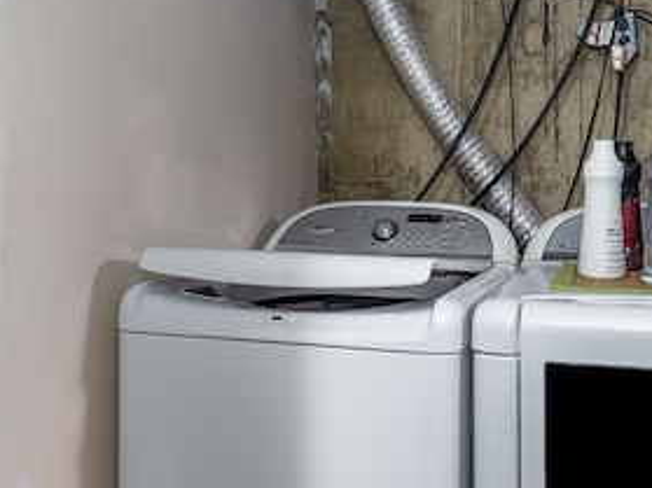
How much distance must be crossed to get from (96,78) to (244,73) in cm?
51

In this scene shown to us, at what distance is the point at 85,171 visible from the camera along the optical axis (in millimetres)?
1367

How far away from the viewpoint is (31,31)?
4.07ft

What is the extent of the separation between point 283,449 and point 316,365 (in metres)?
0.15

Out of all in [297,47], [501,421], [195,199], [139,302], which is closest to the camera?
[501,421]

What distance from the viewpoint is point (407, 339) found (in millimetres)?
1179

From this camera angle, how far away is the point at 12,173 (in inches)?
48.3

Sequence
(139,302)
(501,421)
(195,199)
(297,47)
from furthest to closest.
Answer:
(297,47) > (195,199) > (139,302) > (501,421)

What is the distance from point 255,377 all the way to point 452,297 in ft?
1.16

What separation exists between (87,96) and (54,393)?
1.66 feet

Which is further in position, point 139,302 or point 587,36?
point 587,36

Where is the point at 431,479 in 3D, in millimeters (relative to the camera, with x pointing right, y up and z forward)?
(168, -360, 1180)

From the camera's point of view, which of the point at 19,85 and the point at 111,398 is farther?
the point at 111,398

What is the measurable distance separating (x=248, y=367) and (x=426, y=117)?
0.96 metres

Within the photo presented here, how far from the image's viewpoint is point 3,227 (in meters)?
1.22

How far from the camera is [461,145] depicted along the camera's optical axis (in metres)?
1.94

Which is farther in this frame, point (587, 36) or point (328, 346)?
point (587, 36)

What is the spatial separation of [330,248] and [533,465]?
2.59 feet

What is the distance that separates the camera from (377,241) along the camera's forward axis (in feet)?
5.69

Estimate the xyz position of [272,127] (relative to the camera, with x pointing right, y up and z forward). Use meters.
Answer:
(-0.13, 0.31, 1.97)

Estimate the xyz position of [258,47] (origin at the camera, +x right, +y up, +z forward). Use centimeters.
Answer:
(-17, 50, 189)

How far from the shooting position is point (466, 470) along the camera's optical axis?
1194 millimetres

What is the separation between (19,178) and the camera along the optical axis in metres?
1.24
